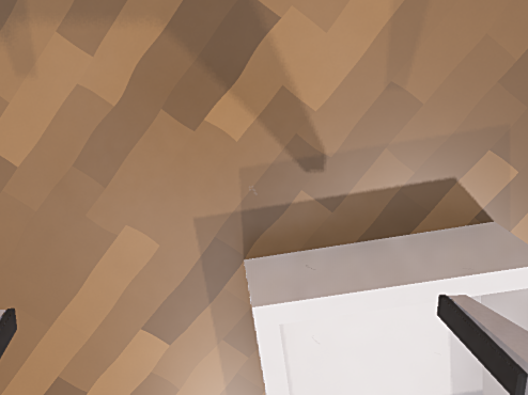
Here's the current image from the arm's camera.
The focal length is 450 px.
1. Which way, and how far, should the hand shift sideways to be centered on the tray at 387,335? Reply in plain English.
Centering the tool tip on the tray calls for a sideways translation of 59 mm to the right.
2. Looking at the image, how far left or right of the fingertips is the point at 422,12? Reply in plain English.
Compared with the fingertips, the point at 422,12 sits off to the side by 59 mm to the right.
3. What is the remaining forward travel for the fingers to reach the tray? Reply in plain English.
Along the tool axis, the tray sits beyond the tool tip by 38 mm.
4. I'm aiming for the point at 64,201: left or right from here? Reply in plain English.
The side of the gripper that the point at 64,201 is on is the left.
5. Approach-axis distance from fingertips to the point at 64,201, please. Reply in plain English.
For the fingertips to be even with the point at 64,201, the arm must advance 43 mm.
